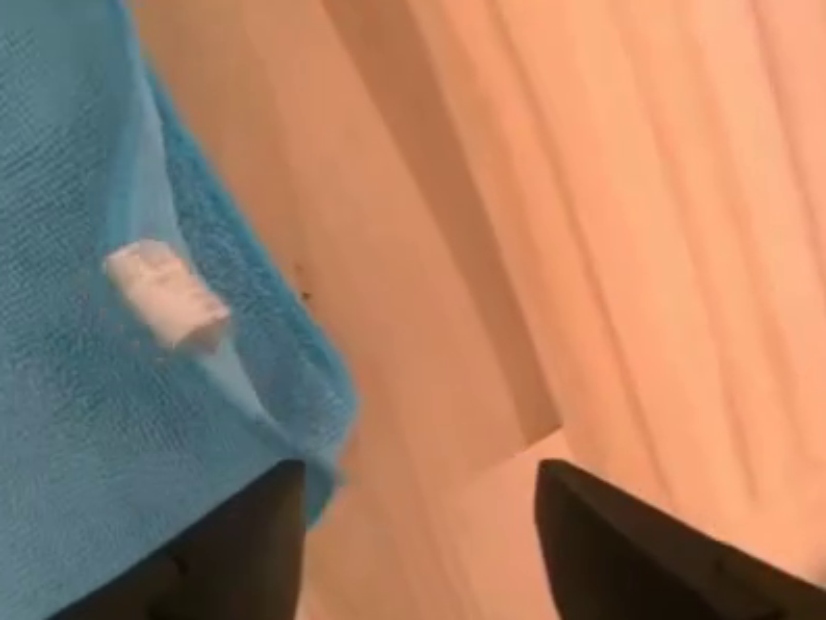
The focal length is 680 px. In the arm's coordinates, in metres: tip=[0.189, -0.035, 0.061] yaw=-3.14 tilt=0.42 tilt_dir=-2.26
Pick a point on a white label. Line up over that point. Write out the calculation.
White label: at (167, 294)
Going straight down, the gripper lands at: (327, 426)
Offset right in the image ≈ -0.042 m
Offset up in the image ≈ 0.034 m
Image right, in the arm's axes = (cos(yaw), sin(yaw)) = (cos(-3.14), sin(-3.14)) = (-1.000, -0.002)
Image up, in the arm's axes = (-sin(yaw), cos(yaw)) = (0.002, -1.000)
Move = offset right * image right + offset up * image up = -0.042 * (-1.000, -0.002) + 0.034 * (0.002, -1.000) = (0.042, -0.034) m
Goal = tip + move = (0.189, -0.035) + (0.042, -0.034) = (0.231, -0.069) m
Distance to move = sqrt(0.042^2 + (-0.034)^2) = 0.054 m
Lined up to begin with (within 0.02 m)? 0.054 >= 0.02, so no
